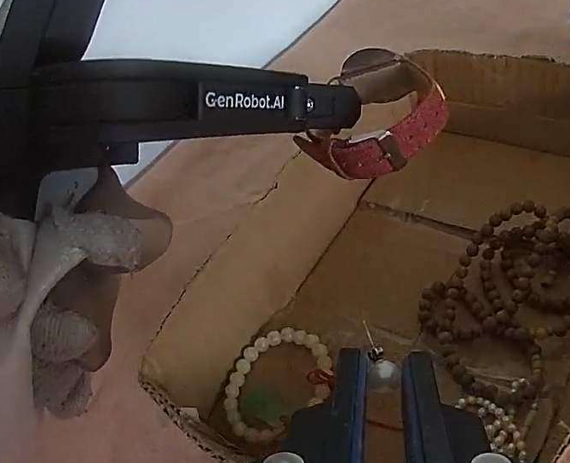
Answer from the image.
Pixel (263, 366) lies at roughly 27 centimeters from the camera.
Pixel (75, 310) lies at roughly 14 centimeters from the camera.
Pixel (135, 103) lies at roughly 12 centimeters from the camera.
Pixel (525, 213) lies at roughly 26 centimeters from the camera.
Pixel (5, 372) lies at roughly 13 centimeters from the camera.
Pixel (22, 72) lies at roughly 11 centimeters from the camera.
